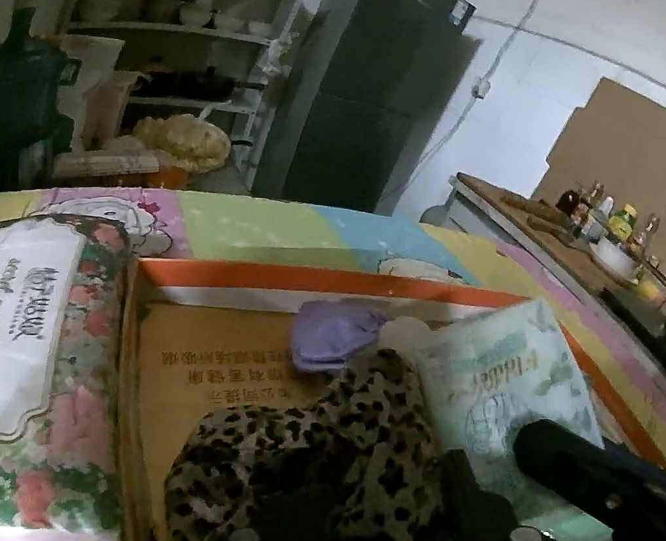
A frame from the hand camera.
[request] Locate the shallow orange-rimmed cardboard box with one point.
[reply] (328, 284)
